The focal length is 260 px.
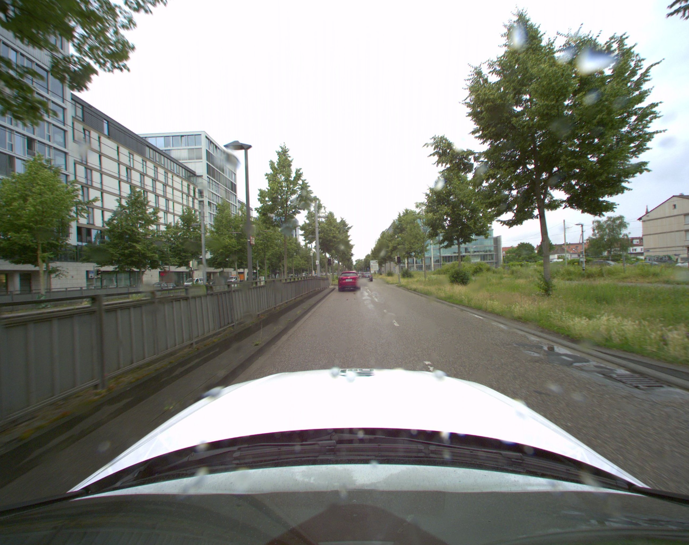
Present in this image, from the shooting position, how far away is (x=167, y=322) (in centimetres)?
351

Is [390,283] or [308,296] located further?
[390,283]

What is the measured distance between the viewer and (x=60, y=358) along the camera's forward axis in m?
2.21

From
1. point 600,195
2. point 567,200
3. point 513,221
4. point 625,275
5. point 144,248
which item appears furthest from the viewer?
point 144,248

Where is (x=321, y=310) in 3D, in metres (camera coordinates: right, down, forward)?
(-1.13, 1.58, 10.34)

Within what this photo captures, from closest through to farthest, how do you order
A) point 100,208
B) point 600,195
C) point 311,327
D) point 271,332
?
point 271,332
point 311,327
point 600,195
point 100,208

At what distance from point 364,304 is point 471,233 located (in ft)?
44.8

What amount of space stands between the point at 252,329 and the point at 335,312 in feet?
14.0

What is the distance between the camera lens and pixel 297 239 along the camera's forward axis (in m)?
61.0

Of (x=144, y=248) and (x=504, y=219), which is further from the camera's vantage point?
(x=144, y=248)

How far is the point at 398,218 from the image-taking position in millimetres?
40616

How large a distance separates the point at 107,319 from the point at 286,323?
180 inches

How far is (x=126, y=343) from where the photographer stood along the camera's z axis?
2.87 m

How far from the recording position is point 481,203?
1199cm

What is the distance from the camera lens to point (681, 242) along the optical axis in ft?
150

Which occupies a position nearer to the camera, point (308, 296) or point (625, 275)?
point (308, 296)

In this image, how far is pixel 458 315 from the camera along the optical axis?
872 centimetres

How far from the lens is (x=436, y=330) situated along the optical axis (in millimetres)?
6544

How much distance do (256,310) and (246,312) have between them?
60cm

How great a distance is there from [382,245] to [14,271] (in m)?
57.7

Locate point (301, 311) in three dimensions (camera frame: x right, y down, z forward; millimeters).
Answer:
(-1740, 1441, 9302)

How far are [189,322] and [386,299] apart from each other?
11105 millimetres

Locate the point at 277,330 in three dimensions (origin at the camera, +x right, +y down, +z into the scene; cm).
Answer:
(-175, 143, 629)
